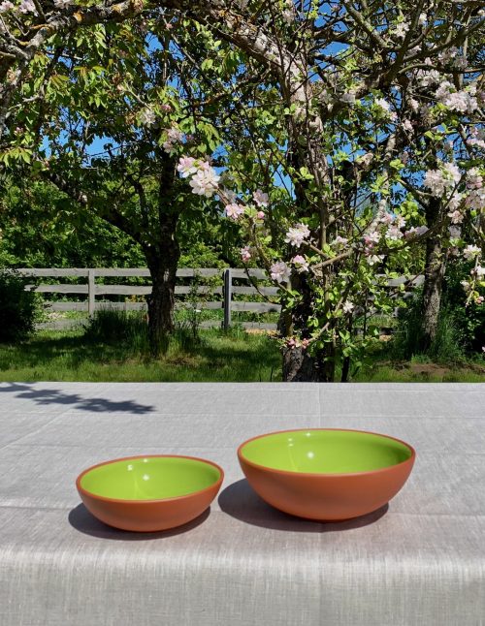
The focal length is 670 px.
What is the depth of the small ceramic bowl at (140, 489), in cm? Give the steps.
Opposite edges: (75, 482), (223, 482)
Actual size ≈ 26.0 cm
Apparent size = 223 - 75 = 148 px
Distance from the camera = focal length · actual size / apparent size = 670 · 26.0 / 148 = 117.7 cm
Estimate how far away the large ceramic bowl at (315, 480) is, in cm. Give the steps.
Opposite edges: (238, 463), (414, 463)
Actual size ≈ 29.6 cm
Apparent size = 414 - 238 = 176 px
Distance from the camera = focal length · actual size / apparent size = 670 · 29.6 / 176 = 112.7 cm
